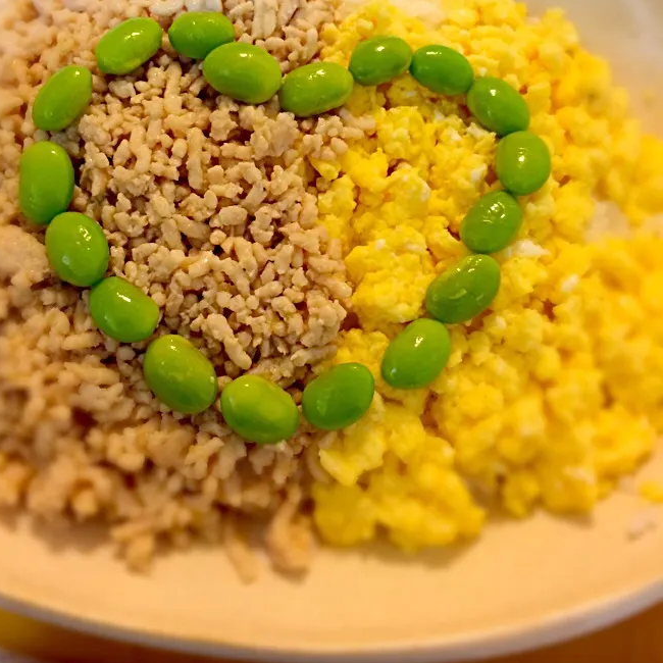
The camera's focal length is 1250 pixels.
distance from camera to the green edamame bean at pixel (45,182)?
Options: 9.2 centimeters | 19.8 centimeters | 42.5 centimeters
19.8 centimeters
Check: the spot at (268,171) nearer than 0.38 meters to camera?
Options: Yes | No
Yes
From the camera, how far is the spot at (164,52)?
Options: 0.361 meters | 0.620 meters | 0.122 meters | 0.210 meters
0.210 meters
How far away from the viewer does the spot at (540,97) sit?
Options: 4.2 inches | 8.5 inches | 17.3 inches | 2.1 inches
8.5 inches
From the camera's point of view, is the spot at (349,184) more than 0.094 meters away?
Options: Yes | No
Yes
